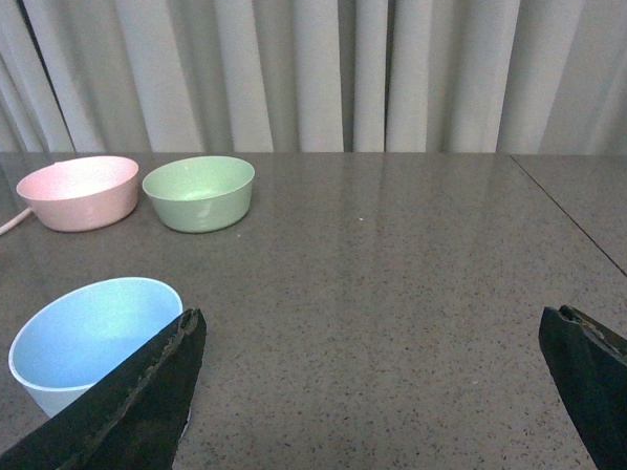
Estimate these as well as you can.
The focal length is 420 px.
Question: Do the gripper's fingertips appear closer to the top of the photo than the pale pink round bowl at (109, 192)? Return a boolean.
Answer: False.

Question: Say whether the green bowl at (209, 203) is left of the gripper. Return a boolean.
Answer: True

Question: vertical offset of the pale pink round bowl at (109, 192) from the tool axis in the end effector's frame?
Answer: Go 11.8cm down.

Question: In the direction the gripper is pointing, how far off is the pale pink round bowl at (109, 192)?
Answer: About 31.2cm, forward only.

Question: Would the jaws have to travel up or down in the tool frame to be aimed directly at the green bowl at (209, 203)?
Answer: It's down.

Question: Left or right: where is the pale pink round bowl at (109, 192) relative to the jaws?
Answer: Hmm, left.

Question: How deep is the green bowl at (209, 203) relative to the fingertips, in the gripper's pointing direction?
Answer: Close to 28.9cm.

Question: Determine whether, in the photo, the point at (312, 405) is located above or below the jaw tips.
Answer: The point at (312, 405) appears below the jaw tips in the photo.

